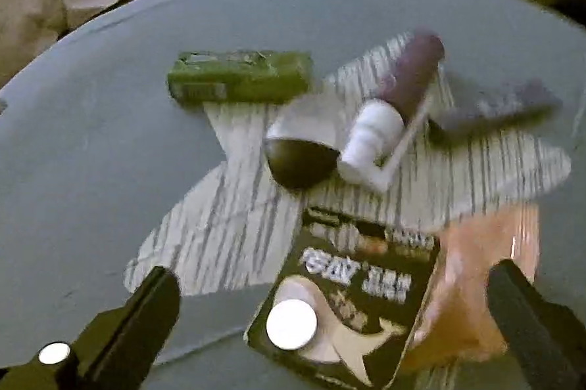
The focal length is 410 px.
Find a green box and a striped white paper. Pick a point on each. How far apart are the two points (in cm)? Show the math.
Green box: at (241, 76), depth ~ 21.5 cm
Striped white paper: at (237, 206), depth ~ 18.2 cm
Offset in the image plane ~ 6.7 cm
Depth offset = 21.5 - 18.2 = 3.3 cm
Straight-line distance = sqrt(offset in the image plane**2 + depth offset**2) = sqrt(6.7**2 + 3.3**2) = 7.5 cm
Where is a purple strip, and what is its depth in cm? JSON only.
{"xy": [494, 111], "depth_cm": 21.4}
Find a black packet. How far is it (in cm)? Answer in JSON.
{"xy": [352, 311], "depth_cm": 13.8}
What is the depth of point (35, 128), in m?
0.207
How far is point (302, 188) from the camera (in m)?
0.188
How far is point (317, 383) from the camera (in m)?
0.134
